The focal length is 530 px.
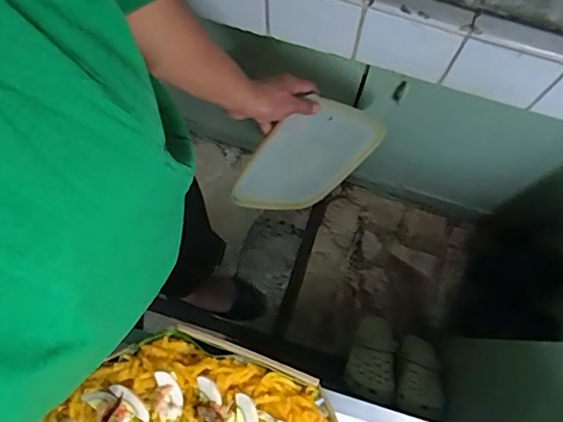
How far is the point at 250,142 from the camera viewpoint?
132.5 cm

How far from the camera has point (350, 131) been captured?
76.4 centimetres

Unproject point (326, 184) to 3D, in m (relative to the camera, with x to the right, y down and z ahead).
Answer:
(0.071, -0.043, 0.840)

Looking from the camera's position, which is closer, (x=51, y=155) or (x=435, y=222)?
(x=51, y=155)

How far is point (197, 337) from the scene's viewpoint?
530 millimetres

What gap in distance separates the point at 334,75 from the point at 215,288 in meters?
0.630

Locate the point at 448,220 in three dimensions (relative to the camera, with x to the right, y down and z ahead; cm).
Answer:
(41.2, 2.3, 131.1)

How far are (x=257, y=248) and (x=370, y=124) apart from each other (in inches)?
24.59

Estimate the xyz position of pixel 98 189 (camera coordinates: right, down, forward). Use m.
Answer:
(-0.087, -0.010, 0.253)

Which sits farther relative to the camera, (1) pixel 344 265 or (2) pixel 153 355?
(1) pixel 344 265

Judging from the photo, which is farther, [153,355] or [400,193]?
[400,193]

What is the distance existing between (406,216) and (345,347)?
0.373m

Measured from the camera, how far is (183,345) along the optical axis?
1.756 ft

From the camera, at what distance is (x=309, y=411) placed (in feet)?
1.692

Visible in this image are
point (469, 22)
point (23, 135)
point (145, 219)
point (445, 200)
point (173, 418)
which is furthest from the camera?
point (445, 200)

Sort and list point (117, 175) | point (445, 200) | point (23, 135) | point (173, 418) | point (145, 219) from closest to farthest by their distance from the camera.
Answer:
point (23, 135) < point (117, 175) < point (145, 219) < point (173, 418) < point (445, 200)

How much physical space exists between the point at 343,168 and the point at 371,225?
1.801ft

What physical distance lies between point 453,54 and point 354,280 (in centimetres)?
76.7

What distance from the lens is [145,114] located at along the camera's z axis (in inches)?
10.92

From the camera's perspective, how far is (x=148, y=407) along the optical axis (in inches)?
19.96

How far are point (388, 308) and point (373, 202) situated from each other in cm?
26.7

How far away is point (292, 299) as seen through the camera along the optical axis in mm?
1265

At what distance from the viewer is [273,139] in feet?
2.363
